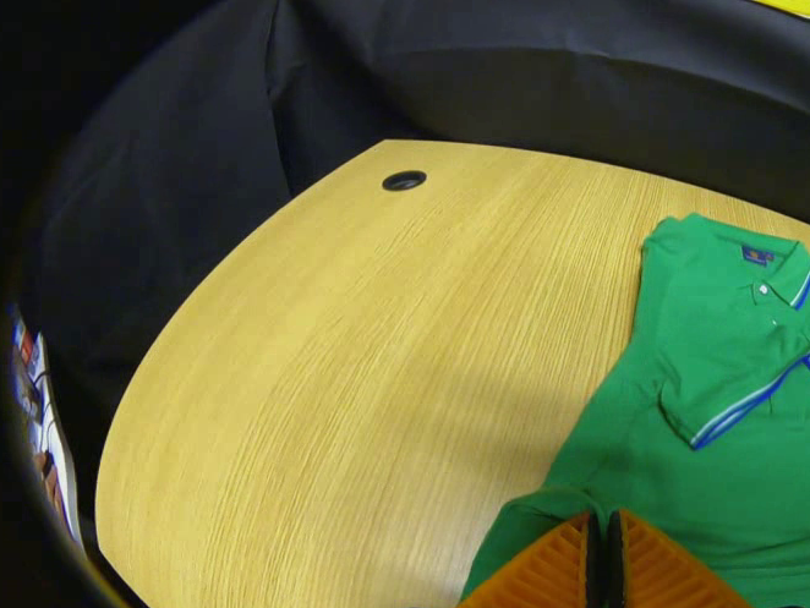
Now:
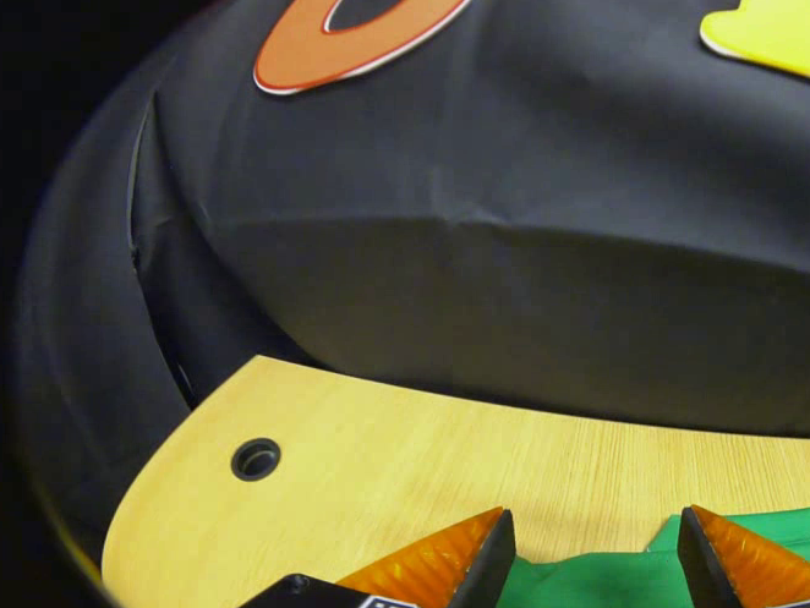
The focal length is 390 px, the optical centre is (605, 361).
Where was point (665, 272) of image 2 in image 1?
[699, 91]
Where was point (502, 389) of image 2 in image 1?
[587, 155]
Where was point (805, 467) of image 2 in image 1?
[780, 227]
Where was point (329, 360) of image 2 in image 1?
[454, 135]
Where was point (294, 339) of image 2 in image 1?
[423, 125]
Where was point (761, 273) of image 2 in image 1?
[754, 99]
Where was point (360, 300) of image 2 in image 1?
[499, 95]
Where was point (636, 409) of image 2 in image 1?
[673, 174]
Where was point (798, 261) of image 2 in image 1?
[776, 96]
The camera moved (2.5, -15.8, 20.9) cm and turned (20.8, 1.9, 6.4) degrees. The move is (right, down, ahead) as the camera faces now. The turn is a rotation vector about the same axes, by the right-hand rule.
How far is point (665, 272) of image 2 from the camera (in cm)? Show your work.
Match in image 1: (699, 91)
Lens distortion: too large to triangulate
Estimated depth ~ 25.5 cm
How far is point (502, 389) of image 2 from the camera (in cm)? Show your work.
Match in image 1: (587, 155)
Lens distortion: too large to triangulate
Estimated depth ~ 34.4 cm
